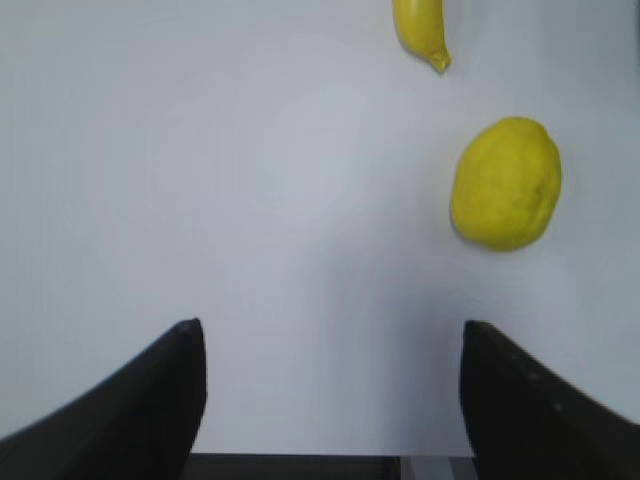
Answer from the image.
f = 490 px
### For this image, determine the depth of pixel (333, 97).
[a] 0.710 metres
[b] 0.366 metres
b

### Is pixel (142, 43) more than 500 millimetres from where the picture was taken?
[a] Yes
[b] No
b

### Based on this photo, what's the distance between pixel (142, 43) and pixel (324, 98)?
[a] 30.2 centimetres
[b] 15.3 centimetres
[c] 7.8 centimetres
b

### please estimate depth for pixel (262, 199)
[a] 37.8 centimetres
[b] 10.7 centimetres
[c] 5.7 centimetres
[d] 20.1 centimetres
a

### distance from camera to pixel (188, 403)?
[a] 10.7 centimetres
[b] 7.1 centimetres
a

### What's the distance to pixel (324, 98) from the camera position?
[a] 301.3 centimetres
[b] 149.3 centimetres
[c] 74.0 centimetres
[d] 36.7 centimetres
d

